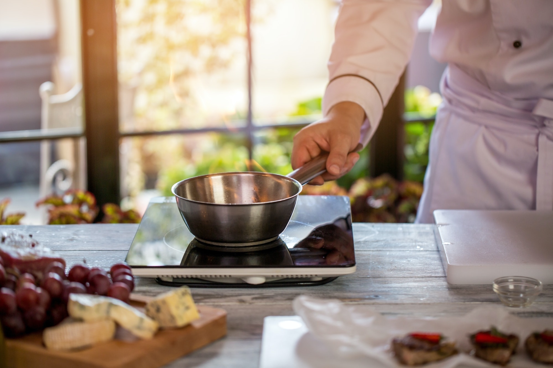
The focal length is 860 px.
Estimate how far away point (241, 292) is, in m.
1.09
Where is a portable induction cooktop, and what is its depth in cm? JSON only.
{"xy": [253, 263], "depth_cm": 107.6}
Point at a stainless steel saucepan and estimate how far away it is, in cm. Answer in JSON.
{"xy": [242, 203], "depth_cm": 117.5}
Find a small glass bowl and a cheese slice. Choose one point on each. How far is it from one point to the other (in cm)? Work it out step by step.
Small glass bowl: at (517, 290), depth ≈ 104.3 cm
Cheese slice: at (111, 311), depth ≈ 90.7 cm
Offset across the image ≈ 46.3 cm
Depth offset = 104.3 - 90.7 = 13.6 cm
Straight-line distance = √(offset across the image² + depth offset²) = √(46.3² + 13.6²) = 48.3 cm
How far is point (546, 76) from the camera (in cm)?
140.4
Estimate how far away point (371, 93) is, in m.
1.48
